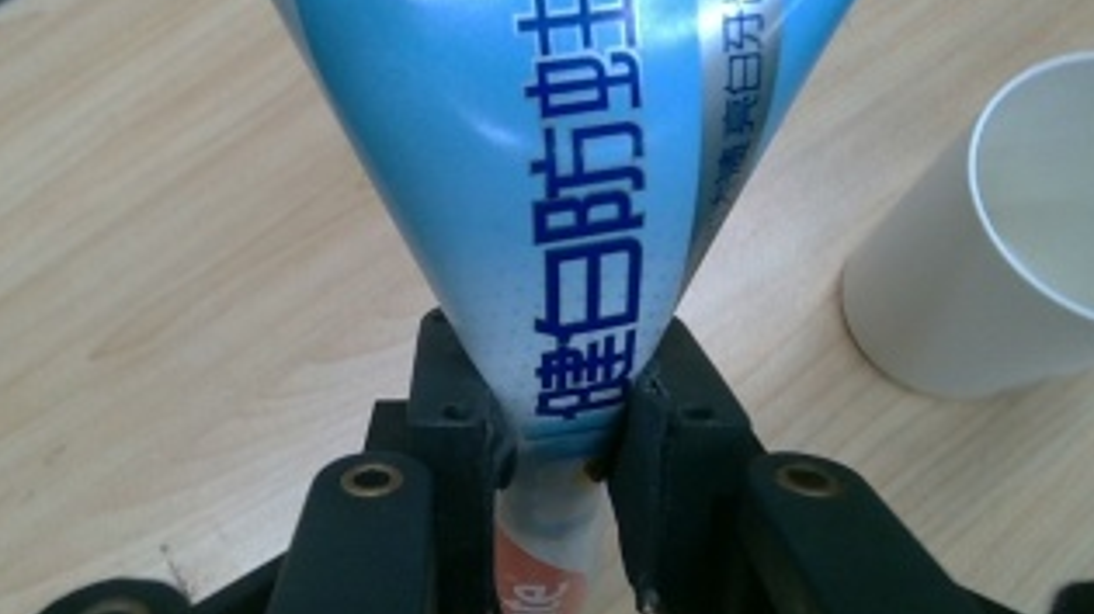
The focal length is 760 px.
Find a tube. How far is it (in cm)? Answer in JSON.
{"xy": [567, 126], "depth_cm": 6.8}
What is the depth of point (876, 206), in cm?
28.6
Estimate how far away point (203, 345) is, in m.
0.292
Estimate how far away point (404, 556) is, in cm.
6.3
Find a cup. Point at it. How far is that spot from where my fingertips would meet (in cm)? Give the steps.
Where the fingertips would meet: at (533, 369), depth ≈ 11.4 cm
Cup: at (1054, 230), depth ≈ 24.7 cm
Ahead = object depth − fingertip depth = 24.7 − 11.4 = 13.3 cm
Right of the fingertips ≈ 18.4 cm
Down from the fingertips ≈ -3.7 cm
Distance = √(ahead² + right² + down²) = √(13.3² + 18.4² + (-3.7)²) = 23.0 cm
